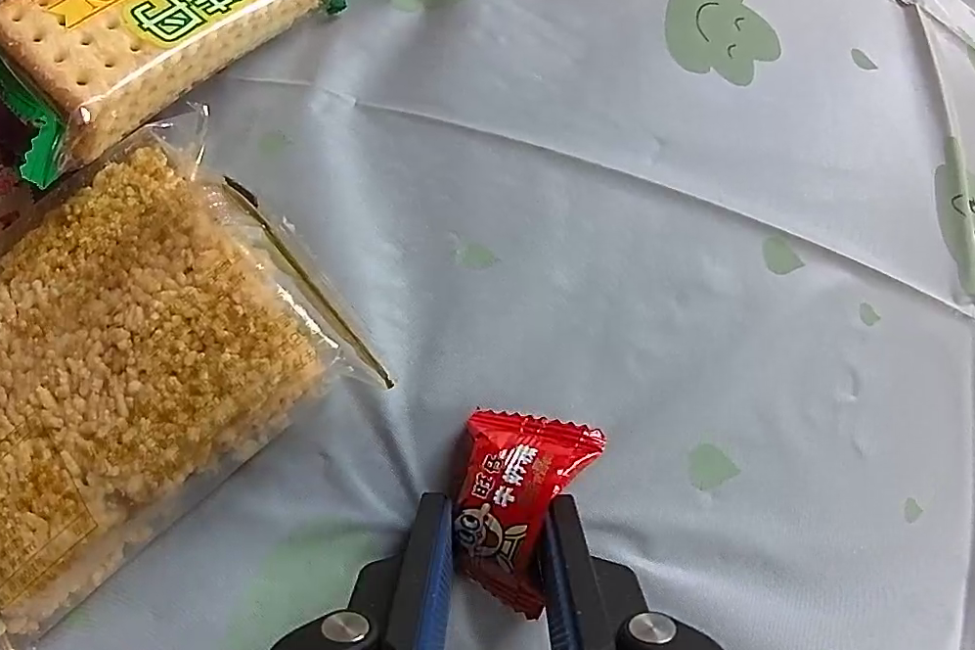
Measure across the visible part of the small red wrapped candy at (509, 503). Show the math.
True span ≈ 3.6 cm
Edges: (479, 582), (542, 417)
Apparent span = √((542 - 479)² + (582 - 417)²) = 177 px
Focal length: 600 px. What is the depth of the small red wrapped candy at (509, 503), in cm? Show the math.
Distance = focal length × true span / apparent span = 600 × 3.6 / 177 = 12.2 cm
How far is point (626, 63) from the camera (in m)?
0.165
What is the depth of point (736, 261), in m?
0.151
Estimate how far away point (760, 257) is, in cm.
15.3
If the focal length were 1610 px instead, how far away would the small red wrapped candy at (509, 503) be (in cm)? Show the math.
Distance = focal length × true span / apparent span = 1610 × 3.6 / 177 = 32.7 cm
